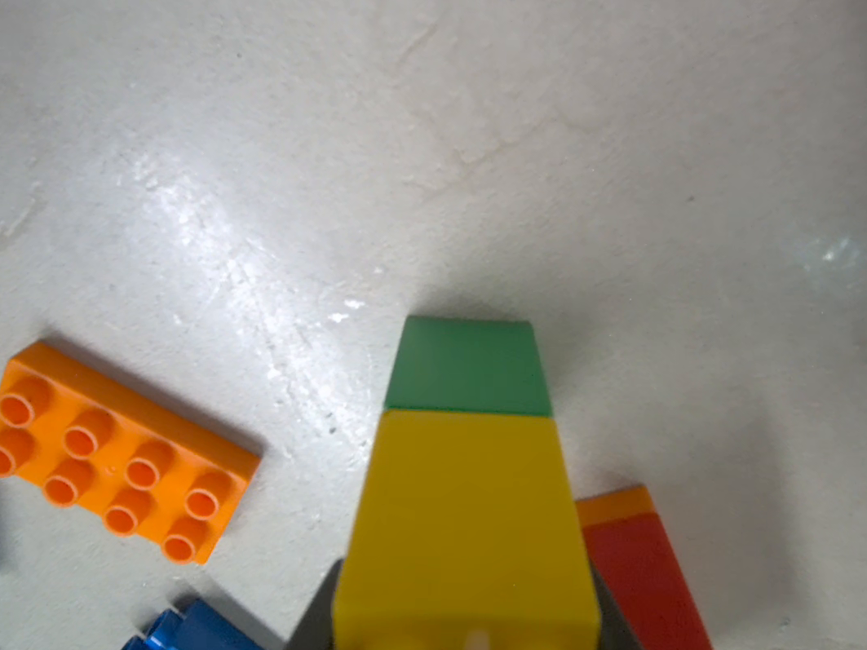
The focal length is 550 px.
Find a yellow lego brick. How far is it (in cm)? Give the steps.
Position in the image: (464, 582)
Edge pixels: (335, 593), (594, 593)
Size in the image = 594 - 335 = 259 px
True size ≈ 3.4 cm
Distance from the camera = focal length * true size / size in the image = 550 * 3.4 / 259 = 7.2 cm
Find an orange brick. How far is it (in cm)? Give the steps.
Position in the image: (111, 453)
Edge pixels: (84, 508), (141, 397)
Size in the image = sqrt((141 - 84)^2 + (508 - 397)^2) = 125 px
True size ≈ 3.3 cm
Distance from the camera = focal length * true size / size in the image = 550 * 3.3 / 125 = 14.5 cm
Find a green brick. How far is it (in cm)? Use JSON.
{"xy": [464, 364], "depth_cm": 11.9}
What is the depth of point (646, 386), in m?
0.144
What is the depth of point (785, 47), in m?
0.117
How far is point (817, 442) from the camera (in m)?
0.148
